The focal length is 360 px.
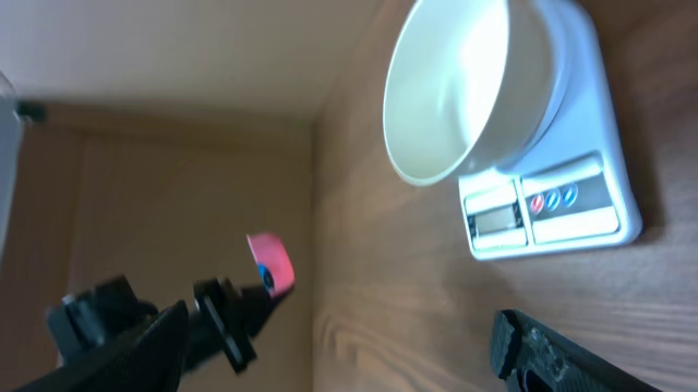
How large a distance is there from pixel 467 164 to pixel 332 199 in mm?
619

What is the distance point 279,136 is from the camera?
105.9 cm

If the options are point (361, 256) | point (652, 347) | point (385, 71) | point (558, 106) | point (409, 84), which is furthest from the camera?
point (361, 256)

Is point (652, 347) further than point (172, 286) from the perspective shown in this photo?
No

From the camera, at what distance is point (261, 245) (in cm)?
40.9

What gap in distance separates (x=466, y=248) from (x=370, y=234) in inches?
10.36

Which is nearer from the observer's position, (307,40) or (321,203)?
(307,40)

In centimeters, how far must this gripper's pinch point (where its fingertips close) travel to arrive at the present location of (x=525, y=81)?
21.0

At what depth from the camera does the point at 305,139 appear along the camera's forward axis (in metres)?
1.080

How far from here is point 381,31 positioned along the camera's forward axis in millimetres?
631

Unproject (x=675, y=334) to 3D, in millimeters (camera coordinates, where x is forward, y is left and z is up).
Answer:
(207, -194, -82)

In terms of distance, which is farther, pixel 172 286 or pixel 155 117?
pixel 155 117

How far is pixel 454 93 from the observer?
350 mm

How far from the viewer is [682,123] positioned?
0.683ft

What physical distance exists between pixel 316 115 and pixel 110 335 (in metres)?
0.801

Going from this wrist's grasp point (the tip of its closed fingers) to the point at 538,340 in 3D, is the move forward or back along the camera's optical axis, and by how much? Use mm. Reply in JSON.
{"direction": "back", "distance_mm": 19}

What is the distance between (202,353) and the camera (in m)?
0.360

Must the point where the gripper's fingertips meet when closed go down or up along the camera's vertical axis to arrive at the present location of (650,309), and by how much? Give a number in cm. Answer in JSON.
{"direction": "down", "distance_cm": 3.7}

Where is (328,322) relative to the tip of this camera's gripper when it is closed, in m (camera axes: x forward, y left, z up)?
(0.746, 0.039, -0.269)

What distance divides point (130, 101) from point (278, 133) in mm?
396

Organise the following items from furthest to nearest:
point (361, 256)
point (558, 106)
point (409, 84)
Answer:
point (361, 256) > point (409, 84) > point (558, 106)

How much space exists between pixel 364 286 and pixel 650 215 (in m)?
0.477

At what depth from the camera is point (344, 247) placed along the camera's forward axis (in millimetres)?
757

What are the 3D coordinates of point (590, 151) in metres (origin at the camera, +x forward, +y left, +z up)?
(0.237, -0.166, 0.029)

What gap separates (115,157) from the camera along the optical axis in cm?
91.6

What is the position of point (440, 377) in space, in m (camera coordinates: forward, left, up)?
(0.418, -0.113, -0.217)

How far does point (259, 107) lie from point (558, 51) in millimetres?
842
